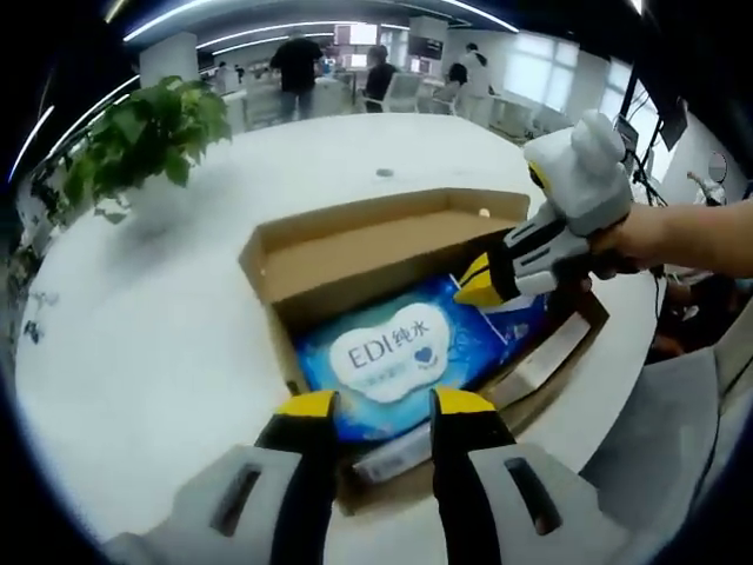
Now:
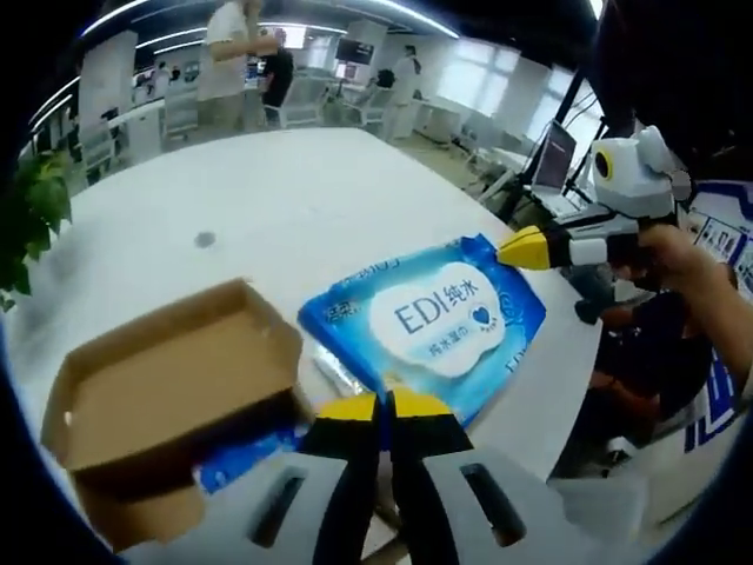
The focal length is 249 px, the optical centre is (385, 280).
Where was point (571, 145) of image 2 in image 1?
[634, 137]
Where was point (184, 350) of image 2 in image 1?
[409, 225]
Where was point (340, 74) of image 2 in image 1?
[415, 69]
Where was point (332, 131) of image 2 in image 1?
[439, 117]
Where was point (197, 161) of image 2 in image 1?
[334, 128]
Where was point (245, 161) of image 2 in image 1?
[383, 131]
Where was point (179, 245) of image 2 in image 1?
[360, 174]
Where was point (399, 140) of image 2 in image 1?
hidden
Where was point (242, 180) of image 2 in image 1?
[392, 142]
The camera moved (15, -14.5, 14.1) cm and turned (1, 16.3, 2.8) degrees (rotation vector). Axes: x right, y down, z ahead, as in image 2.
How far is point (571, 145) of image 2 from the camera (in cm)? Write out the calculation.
In image 1: (634, 137)
Lens distortion: too large to triangulate
Depth ~ 61.8 cm
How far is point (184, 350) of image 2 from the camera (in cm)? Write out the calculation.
In image 1: (409, 225)
Lens distortion: too large to triangulate
Depth ~ 19.5 cm
